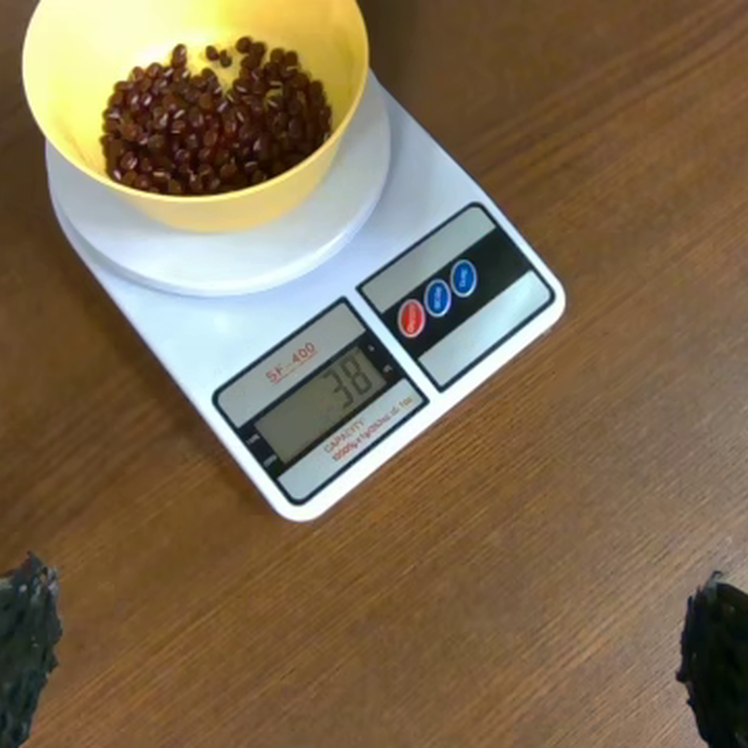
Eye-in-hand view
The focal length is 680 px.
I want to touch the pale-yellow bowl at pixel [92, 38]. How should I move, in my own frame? 11.0 centimeters left; 7.5 centimeters up; 21.5 centimeters forward.
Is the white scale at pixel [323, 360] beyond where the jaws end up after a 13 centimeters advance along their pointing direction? Yes.
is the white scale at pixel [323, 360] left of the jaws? Yes.
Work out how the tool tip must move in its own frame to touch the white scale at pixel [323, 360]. 2.3 centimeters left; 4.2 centimeters down; 17.6 centimeters forward.
